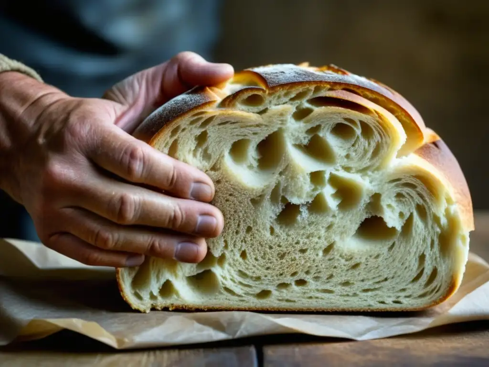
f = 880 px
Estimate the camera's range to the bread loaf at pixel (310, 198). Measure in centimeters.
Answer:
Estimated at 54.5 centimeters.
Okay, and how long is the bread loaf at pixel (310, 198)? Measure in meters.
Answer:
Maybe 0.215 meters.
